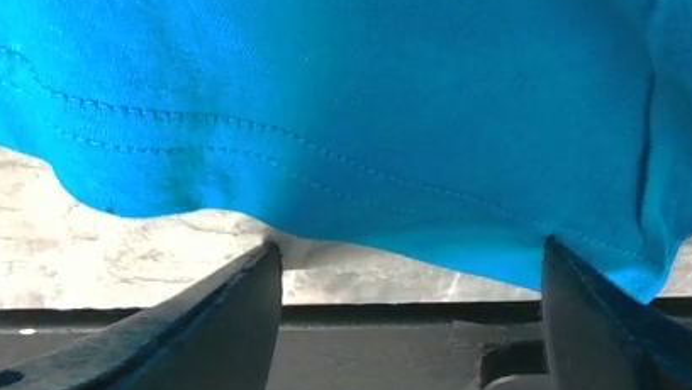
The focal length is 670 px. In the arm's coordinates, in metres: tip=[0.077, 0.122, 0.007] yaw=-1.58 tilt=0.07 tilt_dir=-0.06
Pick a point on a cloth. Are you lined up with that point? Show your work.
Cloth: at (446, 19)
Where the gripper would land: (408, 254)
Error right in the image: about 0.007 m
Error up in the image: about 0.062 m
Image right, in the arm's axes = (cos(yaw), sin(yaw)) = (cos(-1.58), sin(-1.58)) = (-0.009, -1.000)
Image up, in the arm's axes = (-sin(yaw), cos(yaw)) = (1.000, -0.009)
Move = error right * image right + error up * image up = 0.007 * (-0.009, -1.000) + 0.062 * (1.000, -0.009) = (0.062, -0.008) m
Goal = tip + move = (0.077, 0.122) + (0.062, -0.008) = (0.139, 0.114) m
Distance to move = sqrt(0.062^2 + (-0.008)^2) = 0.063 m
Lined up (within 0.02 m)? 0.063 >= 0.02, so no
